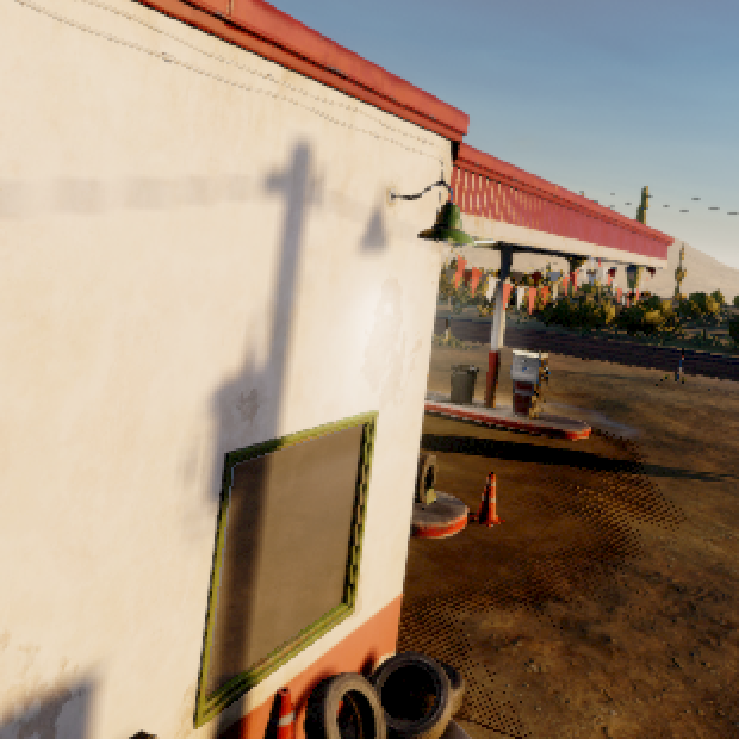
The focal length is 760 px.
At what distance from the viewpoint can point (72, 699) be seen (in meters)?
4.06

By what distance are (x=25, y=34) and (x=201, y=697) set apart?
12.1 feet

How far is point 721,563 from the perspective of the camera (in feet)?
34.4

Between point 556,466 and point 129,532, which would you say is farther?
point 556,466

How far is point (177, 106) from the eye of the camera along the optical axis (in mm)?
3751

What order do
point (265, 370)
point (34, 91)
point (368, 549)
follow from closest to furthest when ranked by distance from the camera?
point (34, 91) → point (265, 370) → point (368, 549)

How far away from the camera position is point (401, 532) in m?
6.97

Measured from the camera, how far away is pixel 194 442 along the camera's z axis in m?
4.40

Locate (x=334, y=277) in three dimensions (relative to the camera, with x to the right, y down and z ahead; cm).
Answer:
(-22, -66, 526)

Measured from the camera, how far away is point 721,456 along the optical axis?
53.2 ft

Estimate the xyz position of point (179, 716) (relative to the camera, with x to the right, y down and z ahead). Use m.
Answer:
(-1.00, 1.86, 4.79)

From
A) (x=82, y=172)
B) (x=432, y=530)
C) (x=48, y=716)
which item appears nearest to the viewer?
(x=82, y=172)

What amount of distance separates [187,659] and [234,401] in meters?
1.43

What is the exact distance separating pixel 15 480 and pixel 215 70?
84.0 inches

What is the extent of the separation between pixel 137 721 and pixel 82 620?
0.82 meters

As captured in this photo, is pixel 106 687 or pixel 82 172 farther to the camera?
pixel 106 687

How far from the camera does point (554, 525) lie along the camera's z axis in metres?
11.5

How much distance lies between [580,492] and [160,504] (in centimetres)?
1032

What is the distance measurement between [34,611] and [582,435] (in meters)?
14.6

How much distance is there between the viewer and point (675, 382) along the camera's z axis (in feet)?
78.7

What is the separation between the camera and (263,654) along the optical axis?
5.52 m

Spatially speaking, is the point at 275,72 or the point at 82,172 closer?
the point at 82,172

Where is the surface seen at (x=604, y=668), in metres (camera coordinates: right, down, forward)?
(2.30, 2.81, 7.67)
